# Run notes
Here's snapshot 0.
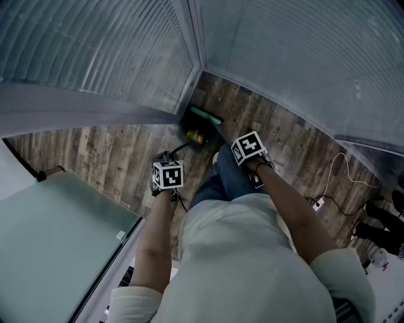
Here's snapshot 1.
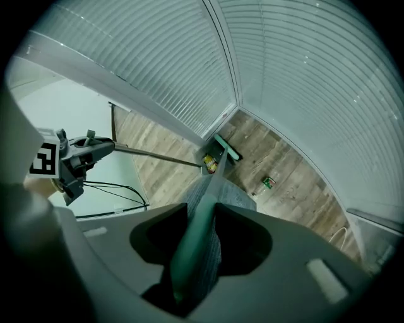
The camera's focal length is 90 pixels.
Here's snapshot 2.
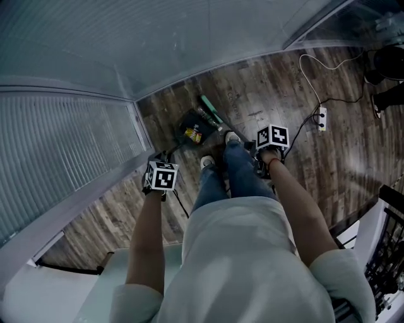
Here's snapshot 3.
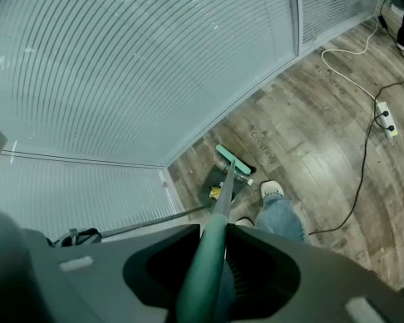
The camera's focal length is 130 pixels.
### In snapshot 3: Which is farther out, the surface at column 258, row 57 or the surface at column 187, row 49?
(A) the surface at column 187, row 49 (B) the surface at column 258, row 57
B

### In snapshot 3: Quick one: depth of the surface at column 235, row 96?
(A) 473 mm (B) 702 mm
B

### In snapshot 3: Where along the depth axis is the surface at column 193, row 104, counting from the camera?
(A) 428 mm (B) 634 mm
B

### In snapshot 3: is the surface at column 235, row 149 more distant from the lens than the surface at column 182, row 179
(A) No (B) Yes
A

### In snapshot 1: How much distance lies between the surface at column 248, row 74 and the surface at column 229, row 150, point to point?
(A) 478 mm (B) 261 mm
A

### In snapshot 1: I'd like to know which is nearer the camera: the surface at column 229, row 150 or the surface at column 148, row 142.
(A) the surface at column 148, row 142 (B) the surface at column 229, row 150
B

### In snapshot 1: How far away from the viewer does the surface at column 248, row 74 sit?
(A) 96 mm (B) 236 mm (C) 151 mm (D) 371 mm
D

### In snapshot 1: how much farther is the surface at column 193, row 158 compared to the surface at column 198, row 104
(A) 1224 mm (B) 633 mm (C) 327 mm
C

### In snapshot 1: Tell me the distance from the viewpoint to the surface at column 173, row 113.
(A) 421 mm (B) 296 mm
A

